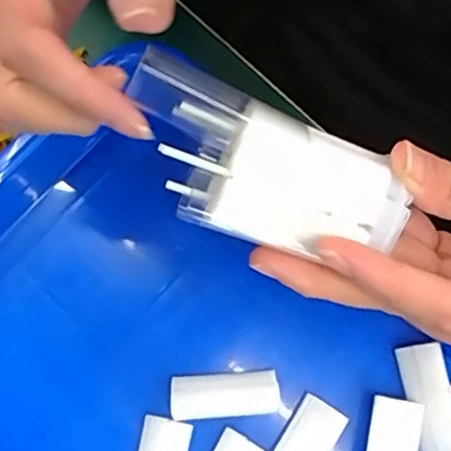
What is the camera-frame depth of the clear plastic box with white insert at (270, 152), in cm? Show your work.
Edges: (126, 87), (406, 225)
Actual size across the view: about 9.2 cm
Size in the image = sqrt((406 - 126)^2 + (225 - 87)^2) = 312 px
Focal length: about 610 px
Distance = focal length * actual size / size in the image = 610 * 9.2 / 312 = 18.0 cm
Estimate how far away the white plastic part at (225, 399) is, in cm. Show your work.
Edges: (169, 401), (280, 393)
Actual size across the view: about 4.7 cm
Size in the image = sqrt((280 - 169)^2 + (401 - 393)^2) = 111 px
Distance = focal length * actual size / size in the image = 610 * 4.7 / 111 = 25.8 cm
